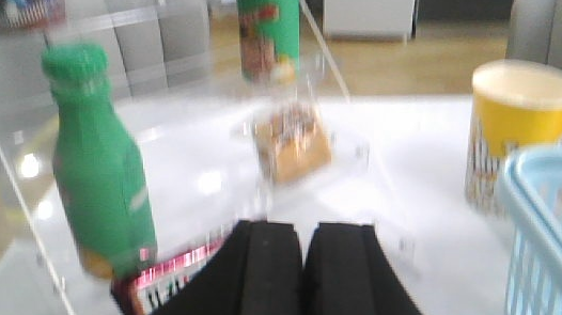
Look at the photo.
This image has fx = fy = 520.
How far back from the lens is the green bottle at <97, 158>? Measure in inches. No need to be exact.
About 15 in
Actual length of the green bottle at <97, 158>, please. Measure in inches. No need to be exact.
About 8 in
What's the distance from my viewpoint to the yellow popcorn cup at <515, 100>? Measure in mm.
About 580 mm
